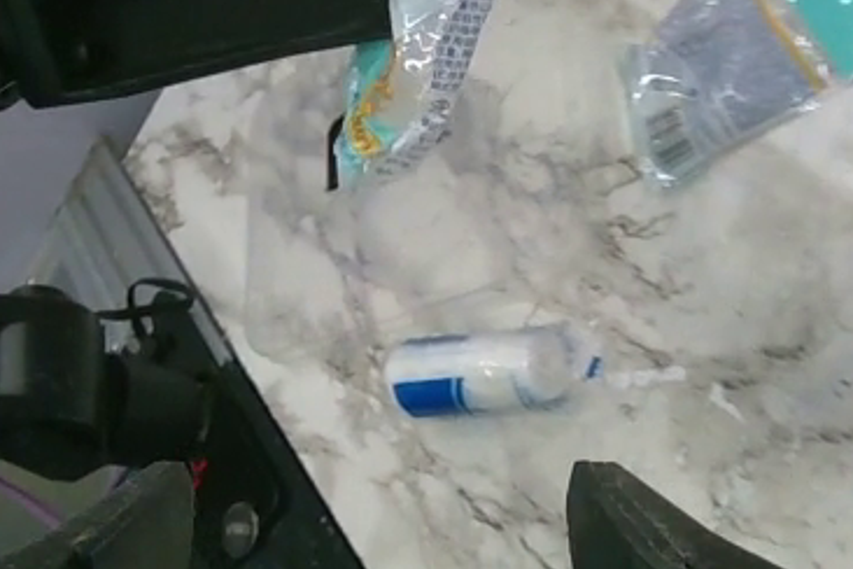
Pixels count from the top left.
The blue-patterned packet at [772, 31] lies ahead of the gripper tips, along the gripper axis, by 228mm.
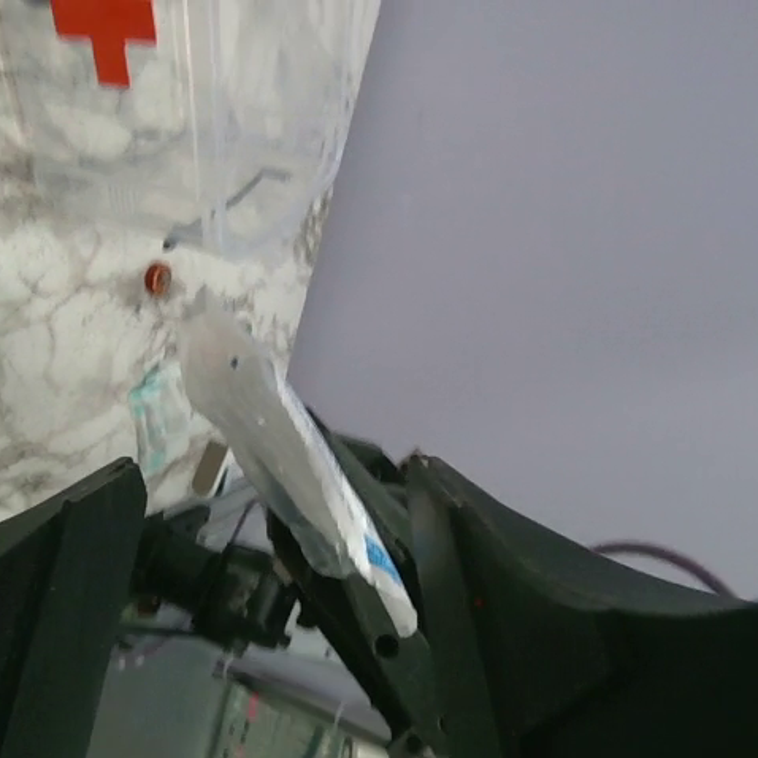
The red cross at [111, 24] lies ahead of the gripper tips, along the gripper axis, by 210mm.
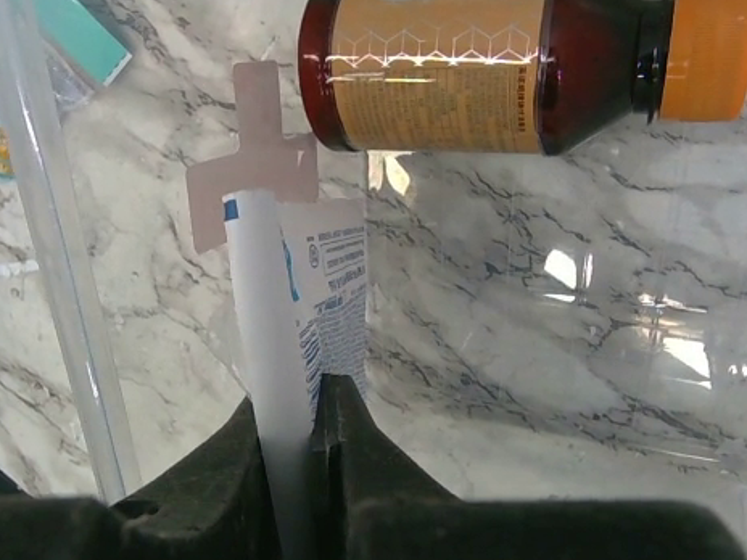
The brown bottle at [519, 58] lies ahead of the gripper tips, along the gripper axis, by 44mm.
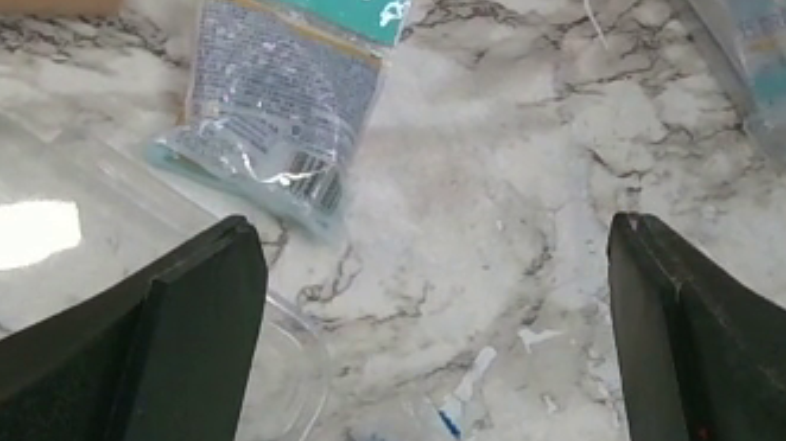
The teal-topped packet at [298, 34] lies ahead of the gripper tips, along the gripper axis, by 150mm.
